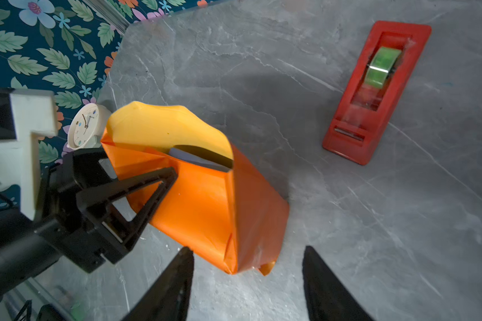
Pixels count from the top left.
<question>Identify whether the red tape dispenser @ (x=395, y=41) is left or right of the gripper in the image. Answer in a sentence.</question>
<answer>To grasp the red tape dispenser @ (x=395, y=41), the jaws have to slide right.</answer>
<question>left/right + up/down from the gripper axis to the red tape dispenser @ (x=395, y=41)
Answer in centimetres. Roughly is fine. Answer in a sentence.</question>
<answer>To center the red tape dispenser @ (x=395, y=41) on the tool axis, the gripper moves 18 centimetres to the right and 9 centimetres up.</answer>
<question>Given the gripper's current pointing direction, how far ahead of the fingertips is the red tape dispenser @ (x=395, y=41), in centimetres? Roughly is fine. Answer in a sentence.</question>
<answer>The along-axis distance from the fingertips to the red tape dispenser @ (x=395, y=41) works out to 19 centimetres.</answer>
